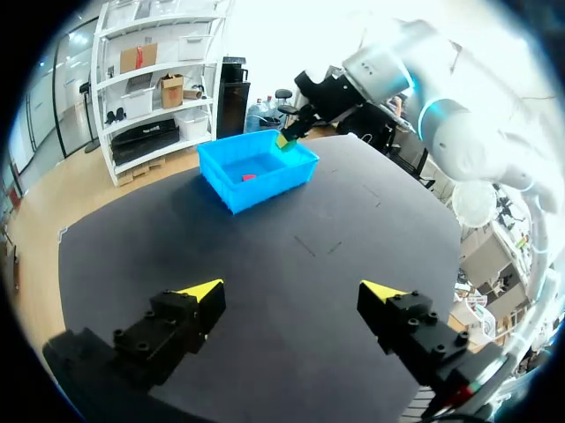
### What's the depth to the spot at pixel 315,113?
Looks like 27 centimetres.

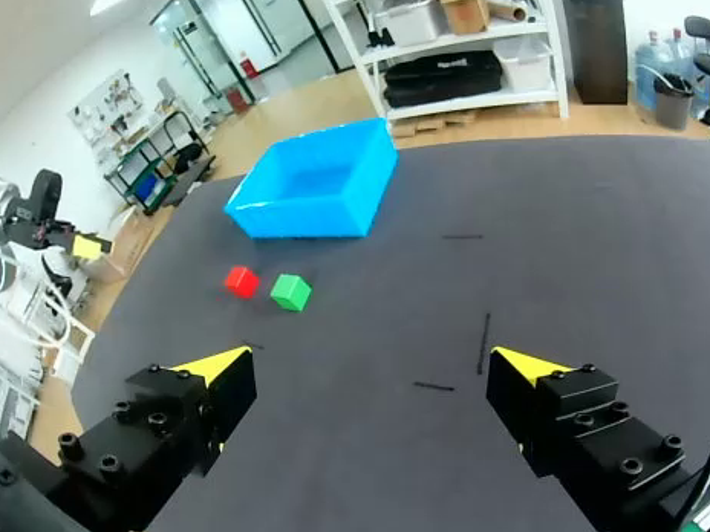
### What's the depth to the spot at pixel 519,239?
Looks like 30 centimetres.

